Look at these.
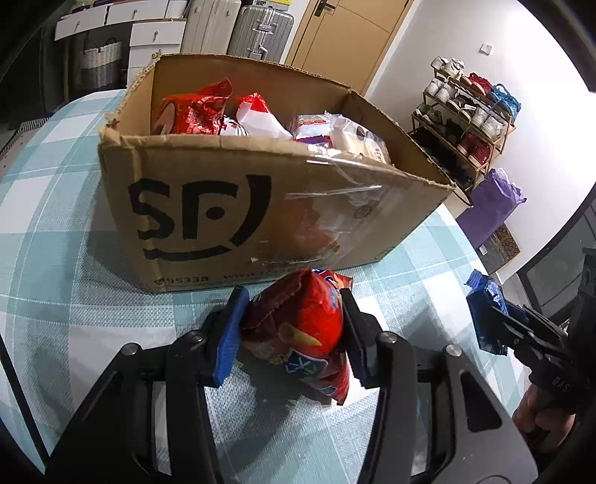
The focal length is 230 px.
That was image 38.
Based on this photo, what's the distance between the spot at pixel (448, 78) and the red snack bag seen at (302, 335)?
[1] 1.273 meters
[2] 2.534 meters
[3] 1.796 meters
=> [2] 2.534 meters
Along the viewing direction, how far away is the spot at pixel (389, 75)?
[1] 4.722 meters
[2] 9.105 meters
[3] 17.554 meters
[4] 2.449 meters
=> [4] 2.449 meters
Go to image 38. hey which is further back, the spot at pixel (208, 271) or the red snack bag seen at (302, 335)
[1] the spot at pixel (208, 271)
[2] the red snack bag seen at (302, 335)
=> [1] the spot at pixel (208, 271)
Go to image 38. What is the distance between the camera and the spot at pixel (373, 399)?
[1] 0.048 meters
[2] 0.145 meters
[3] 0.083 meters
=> [2] 0.145 meters
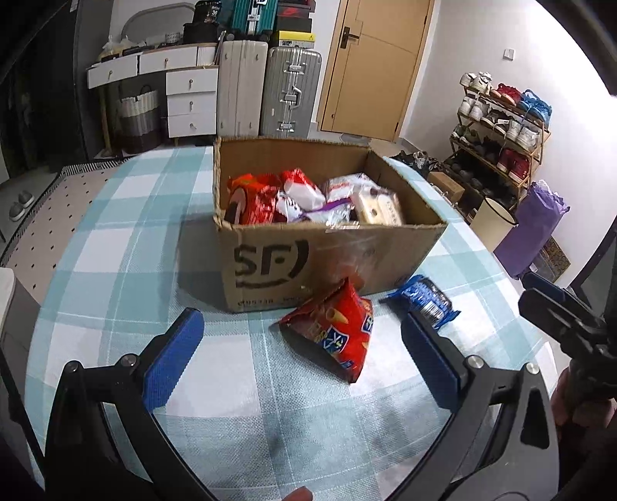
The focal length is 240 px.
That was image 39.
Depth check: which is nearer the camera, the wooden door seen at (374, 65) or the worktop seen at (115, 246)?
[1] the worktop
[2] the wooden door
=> [1] the worktop
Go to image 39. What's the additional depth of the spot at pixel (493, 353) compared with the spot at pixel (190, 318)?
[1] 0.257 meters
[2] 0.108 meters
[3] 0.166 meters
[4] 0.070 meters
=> [3] 0.166 meters
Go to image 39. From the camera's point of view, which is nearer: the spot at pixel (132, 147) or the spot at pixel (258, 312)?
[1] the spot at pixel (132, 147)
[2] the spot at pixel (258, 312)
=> [2] the spot at pixel (258, 312)
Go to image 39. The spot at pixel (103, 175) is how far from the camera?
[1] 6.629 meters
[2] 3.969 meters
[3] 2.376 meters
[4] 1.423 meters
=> [4] 1.423 meters
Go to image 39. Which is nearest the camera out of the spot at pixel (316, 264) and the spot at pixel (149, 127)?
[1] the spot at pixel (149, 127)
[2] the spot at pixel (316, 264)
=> [2] the spot at pixel (316, 264)
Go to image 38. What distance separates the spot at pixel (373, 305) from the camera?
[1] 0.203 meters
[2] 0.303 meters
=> [1] 0.203 meters
